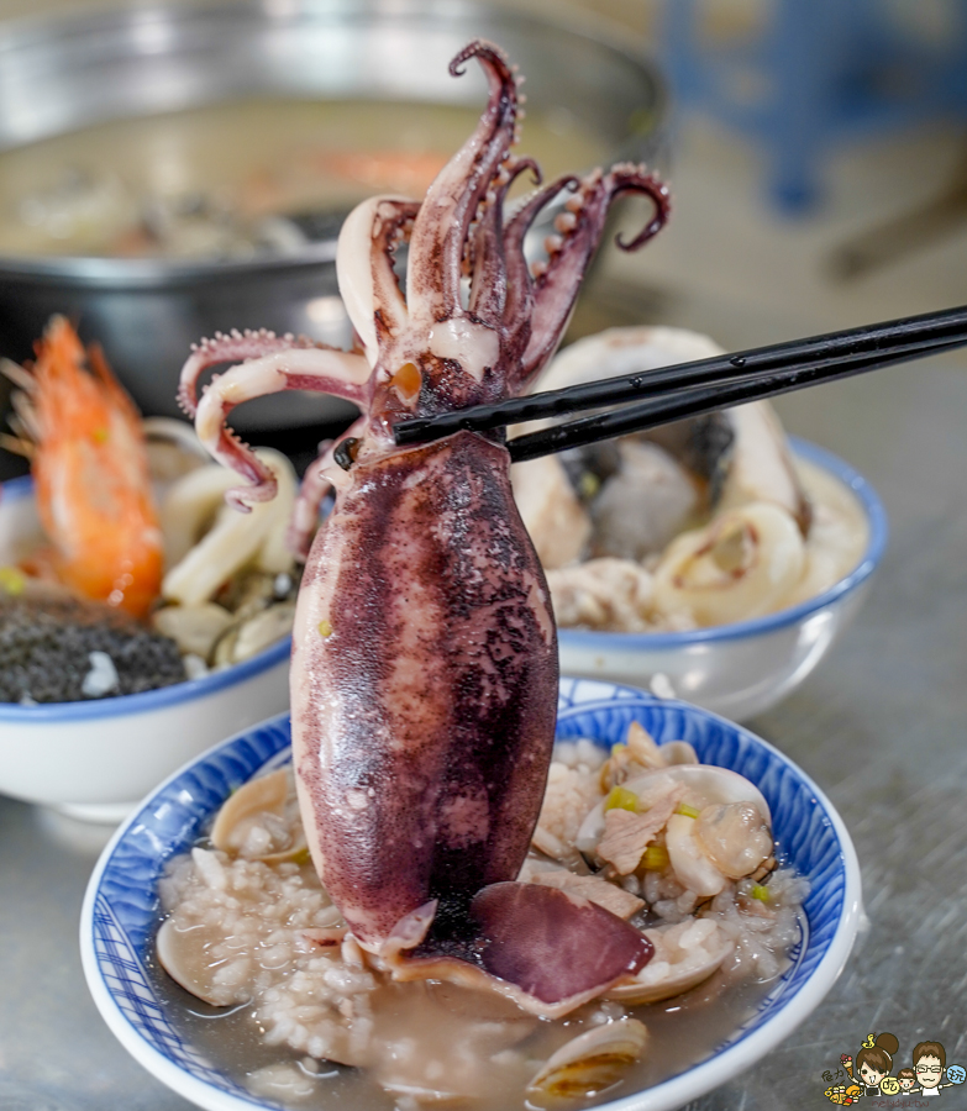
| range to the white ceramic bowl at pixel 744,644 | 486 millimeters |
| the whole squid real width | 49 millimeters |
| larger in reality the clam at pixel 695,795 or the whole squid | the whole squid |
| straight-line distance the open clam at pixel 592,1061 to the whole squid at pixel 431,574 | 104 millimeters |
